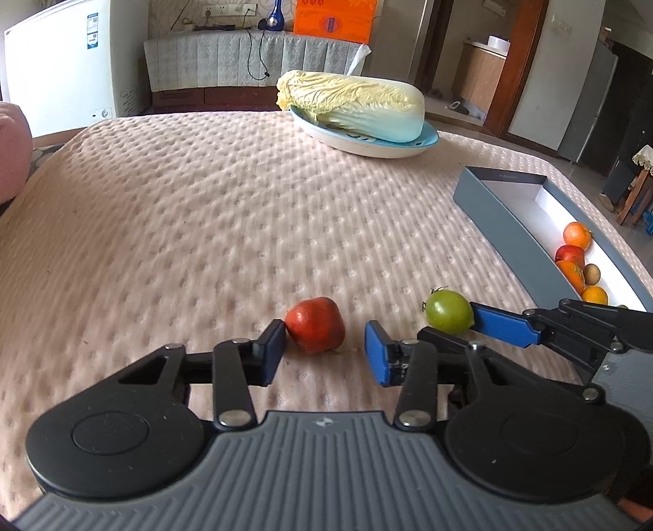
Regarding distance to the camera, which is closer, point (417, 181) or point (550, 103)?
point (417, 181)

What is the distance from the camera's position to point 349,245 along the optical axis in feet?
0.780

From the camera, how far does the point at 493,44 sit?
88.05 inches

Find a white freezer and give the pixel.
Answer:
(61, 61)

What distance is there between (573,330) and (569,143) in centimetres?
361.7

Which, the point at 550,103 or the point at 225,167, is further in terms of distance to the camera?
the point at 550,103

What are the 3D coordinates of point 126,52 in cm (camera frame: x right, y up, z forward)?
(-107.7, 110.3, 109.9)

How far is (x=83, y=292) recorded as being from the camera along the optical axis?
0.161m

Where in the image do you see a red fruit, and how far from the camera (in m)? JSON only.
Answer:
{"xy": [314, 331], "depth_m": 0.151}

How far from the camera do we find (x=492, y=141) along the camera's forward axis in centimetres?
222.4

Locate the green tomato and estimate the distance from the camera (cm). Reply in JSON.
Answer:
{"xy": [449, 311], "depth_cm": 17.3}

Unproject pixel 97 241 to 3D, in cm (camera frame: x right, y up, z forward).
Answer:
(-18.3, 1.2, 19.4)

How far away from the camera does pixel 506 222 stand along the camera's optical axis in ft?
0.795

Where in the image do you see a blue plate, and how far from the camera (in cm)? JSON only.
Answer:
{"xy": [428, 141], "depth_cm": 36.8}

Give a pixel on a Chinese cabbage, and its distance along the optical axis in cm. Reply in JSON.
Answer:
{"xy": [355, 106], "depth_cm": 34.5}

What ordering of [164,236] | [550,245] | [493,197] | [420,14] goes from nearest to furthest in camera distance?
1. [164,236]
2. [493,197]
3. [550,245]
4. [420,14]

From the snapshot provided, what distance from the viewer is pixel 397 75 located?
1.836 metres

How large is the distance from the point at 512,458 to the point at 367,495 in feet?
0.098

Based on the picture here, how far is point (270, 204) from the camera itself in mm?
261

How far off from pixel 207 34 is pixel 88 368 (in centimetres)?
169.6

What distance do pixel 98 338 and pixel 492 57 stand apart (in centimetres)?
348.7

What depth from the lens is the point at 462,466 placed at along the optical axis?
0.043 m
